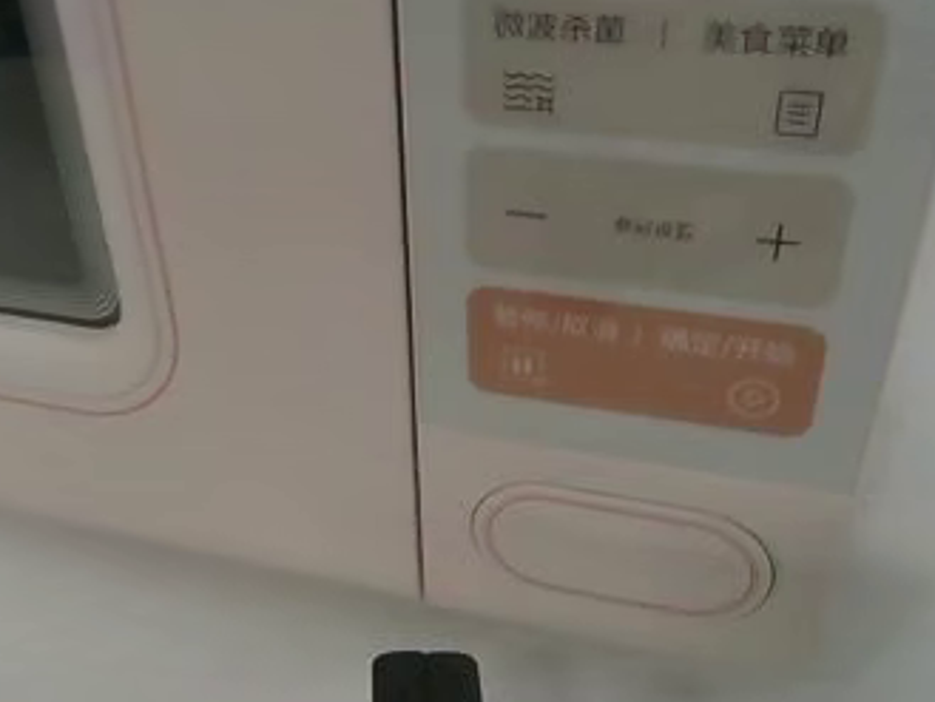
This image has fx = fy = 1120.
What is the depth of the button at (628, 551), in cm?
21.0
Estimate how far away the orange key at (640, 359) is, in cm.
18.8
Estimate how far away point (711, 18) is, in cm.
15.6
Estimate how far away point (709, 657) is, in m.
0.227
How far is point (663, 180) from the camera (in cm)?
17.2
